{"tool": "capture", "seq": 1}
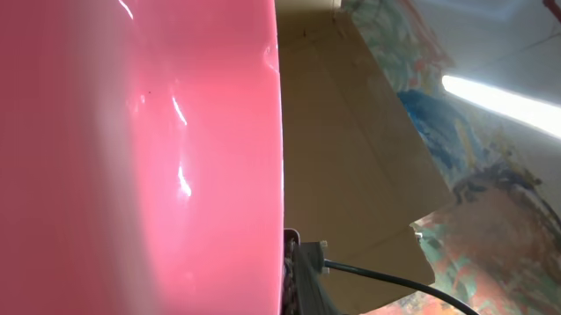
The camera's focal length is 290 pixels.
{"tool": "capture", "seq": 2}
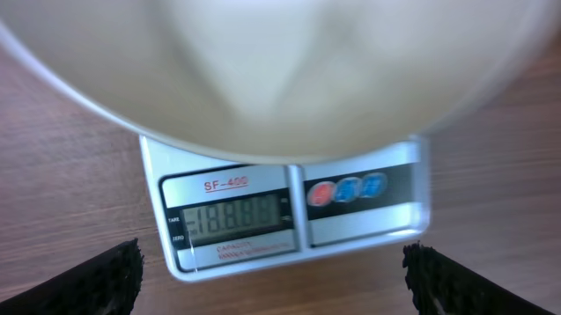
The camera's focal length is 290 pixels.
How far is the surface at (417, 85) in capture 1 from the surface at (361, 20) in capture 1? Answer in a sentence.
It comes to 0.67 metres.
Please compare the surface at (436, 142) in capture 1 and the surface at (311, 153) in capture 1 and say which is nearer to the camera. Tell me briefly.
Closer: the surface at (311, 153) in capture 1
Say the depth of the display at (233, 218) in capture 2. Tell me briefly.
Looks like 0.15 metres.
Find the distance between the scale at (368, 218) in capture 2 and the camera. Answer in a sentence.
Its depth is about 0.16 metres.
